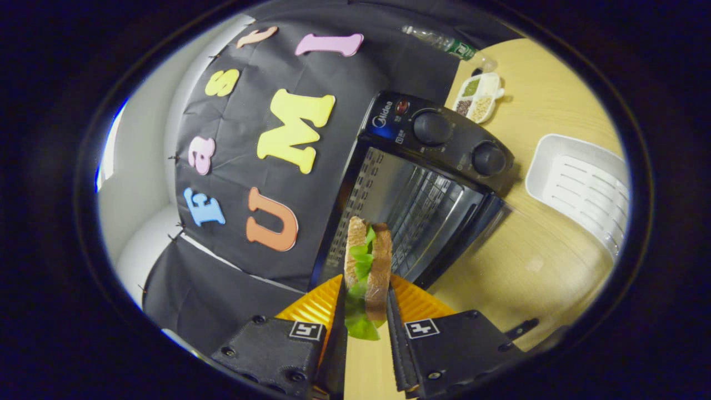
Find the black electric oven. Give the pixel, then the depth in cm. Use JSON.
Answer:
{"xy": [444, 139], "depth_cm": 14.3}

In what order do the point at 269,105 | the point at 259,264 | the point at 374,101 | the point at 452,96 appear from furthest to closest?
the point at 259,264
the point at 269,105
the point at 452,96
the point at 374,101

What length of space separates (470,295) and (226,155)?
1.00m

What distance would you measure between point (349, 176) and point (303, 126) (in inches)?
21.56

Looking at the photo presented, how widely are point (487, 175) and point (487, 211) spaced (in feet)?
0.16

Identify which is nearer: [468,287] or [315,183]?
[468,287]

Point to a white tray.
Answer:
(584, 183)

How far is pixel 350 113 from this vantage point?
22.10 inches

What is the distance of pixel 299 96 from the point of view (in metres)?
0.55

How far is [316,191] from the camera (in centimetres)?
67.5

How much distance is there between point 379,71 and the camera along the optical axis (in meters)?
0.49

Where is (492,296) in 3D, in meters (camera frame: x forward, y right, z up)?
(0.128, 0.149, -0.116)

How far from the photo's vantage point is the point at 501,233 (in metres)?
0.16

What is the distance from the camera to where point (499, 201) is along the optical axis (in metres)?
0.16

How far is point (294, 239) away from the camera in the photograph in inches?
28.96

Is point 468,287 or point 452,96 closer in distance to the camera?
point 468,287

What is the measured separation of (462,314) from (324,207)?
64.2 centimetres

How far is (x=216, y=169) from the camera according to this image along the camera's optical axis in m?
0.69

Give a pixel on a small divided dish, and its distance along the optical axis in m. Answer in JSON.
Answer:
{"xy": [477, 98], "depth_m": 0.235}

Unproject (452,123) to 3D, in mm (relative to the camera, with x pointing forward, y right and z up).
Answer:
(141, 93, 90)
